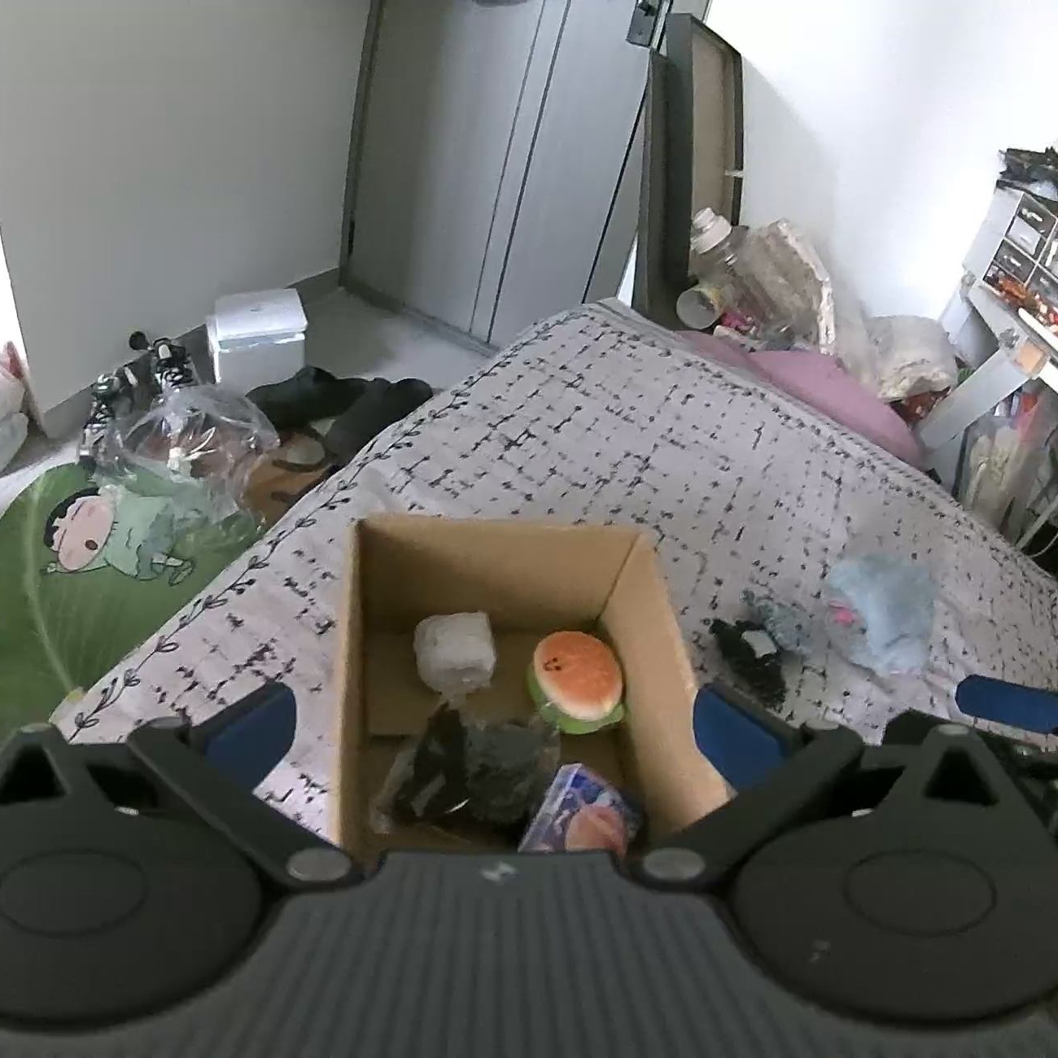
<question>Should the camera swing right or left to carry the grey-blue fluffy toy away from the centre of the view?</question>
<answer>left</answer>
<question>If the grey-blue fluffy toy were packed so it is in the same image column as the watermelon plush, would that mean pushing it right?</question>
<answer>no</answer>
